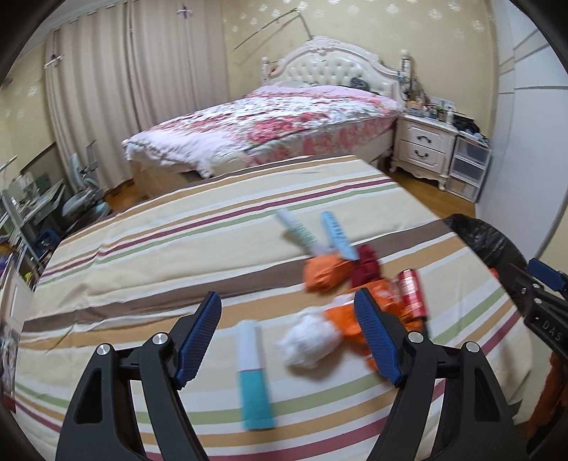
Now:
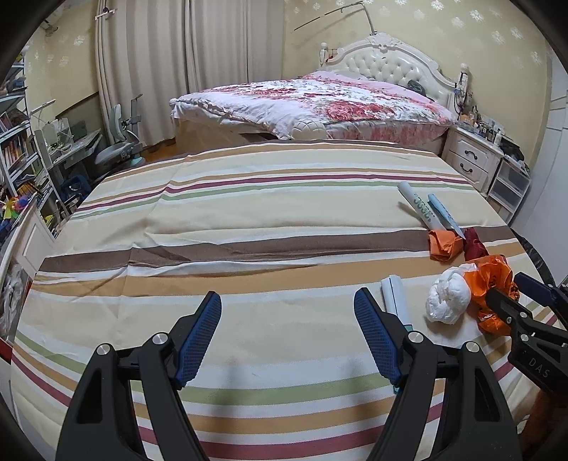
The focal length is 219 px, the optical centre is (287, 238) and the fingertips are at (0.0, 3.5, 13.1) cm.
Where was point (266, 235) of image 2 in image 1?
[156, 290]
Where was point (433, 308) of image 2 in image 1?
[282, 354]
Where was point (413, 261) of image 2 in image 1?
[282, 299]
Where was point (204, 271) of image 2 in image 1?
[114, 325]
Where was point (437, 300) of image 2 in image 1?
[285, 346]
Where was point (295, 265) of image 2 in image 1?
[171, 316]
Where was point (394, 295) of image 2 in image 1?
[240, 343]
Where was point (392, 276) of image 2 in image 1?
[242, 322]
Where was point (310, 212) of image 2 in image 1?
[192, 262]
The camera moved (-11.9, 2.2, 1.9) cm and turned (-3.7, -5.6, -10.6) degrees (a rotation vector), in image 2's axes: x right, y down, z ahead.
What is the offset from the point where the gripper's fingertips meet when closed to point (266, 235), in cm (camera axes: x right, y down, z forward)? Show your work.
Match in image 1: (156, 290)
Lens distortion: too large to triangulate
Depth ≈ 21.5 cm
Right of the camera = (x - centre x) * depth / focal length = (266 - 287) * 21.5 / 219 = -2.1 cm
Down from the camera = (y - centre y) * depth / focal length = (235 - 238) * 21.5 / 219 = -0.3 cm
Offset = (right, down, depth) - fingertips = (-2.1, -0.3, 21.5) - (0.0, 3.5, 13.1) = (-2.1, -3.8, 8.4) cm
Between the fingers? no
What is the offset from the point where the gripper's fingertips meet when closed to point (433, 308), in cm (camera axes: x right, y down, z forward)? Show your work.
Match in image 1: (282, 354)
Lens distortion: too large to triangulate
Depth ≈ 13.8 cm
Right of the camera ≈ 11.7 cm
Down from the camera ≈ 5.6 cm
Offset = (right, down, depth) - fingertips = (11.7, 5.6, 13.8) - (0.0, 3.5, 13.1) = (11.7, 2.1, 0.7) cm
Between the fingers? no
